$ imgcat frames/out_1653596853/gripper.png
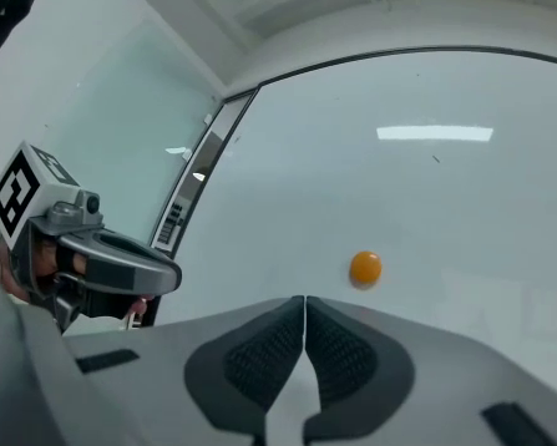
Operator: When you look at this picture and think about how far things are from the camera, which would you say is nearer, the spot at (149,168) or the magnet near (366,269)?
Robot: The magnet near (366,269).
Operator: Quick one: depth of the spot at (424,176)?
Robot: 16.0 cm.
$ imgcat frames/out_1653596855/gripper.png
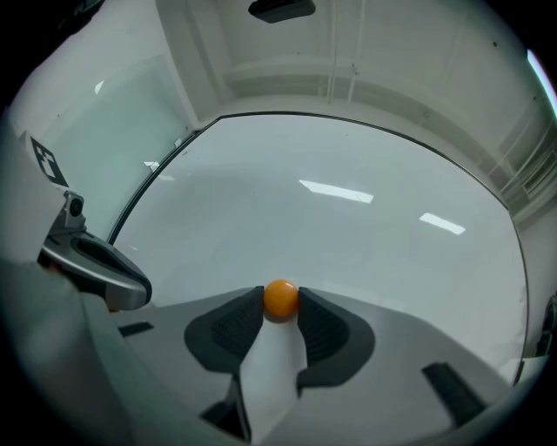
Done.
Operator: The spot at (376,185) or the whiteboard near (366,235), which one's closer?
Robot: The whiteboard near (366,235).
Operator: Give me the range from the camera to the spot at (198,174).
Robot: 20.4 cm.
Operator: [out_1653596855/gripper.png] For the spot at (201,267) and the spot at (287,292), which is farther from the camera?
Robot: The spot at (201,267).
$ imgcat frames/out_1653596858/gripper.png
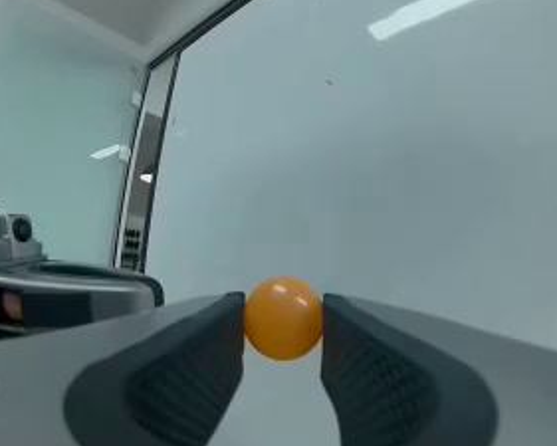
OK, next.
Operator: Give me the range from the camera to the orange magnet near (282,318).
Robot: 11.3 cm.
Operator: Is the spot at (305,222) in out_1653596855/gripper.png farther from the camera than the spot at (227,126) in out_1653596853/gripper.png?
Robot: No.
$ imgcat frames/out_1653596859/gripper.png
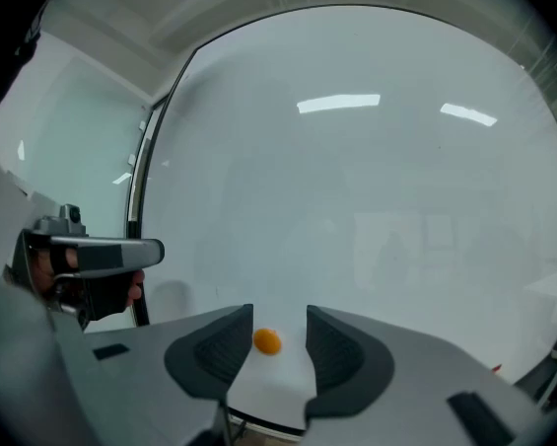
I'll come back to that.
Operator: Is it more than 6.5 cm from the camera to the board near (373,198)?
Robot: Yes.
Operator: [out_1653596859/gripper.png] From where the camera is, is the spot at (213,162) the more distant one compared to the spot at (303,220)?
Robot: Yes.
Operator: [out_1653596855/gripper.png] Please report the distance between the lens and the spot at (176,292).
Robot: 11.6 cm.
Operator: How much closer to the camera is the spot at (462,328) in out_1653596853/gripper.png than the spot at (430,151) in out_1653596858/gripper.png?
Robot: 13.4 cm.
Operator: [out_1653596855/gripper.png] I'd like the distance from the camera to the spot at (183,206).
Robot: 17.3 cm.
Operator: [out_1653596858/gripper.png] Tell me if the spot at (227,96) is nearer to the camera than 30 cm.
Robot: No.
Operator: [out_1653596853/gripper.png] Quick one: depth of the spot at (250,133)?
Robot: 37.0 cm.
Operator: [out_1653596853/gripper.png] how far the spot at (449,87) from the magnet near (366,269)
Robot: 27.5 cm.
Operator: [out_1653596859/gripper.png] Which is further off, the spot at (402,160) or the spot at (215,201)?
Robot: The spot at (215,201).
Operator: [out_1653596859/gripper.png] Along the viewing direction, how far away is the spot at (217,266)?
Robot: 16.8 cm.
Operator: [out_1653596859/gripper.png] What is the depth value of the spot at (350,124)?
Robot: 13.2 cm.
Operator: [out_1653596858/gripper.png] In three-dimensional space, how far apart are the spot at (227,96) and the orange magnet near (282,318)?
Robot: 42.0 cm.
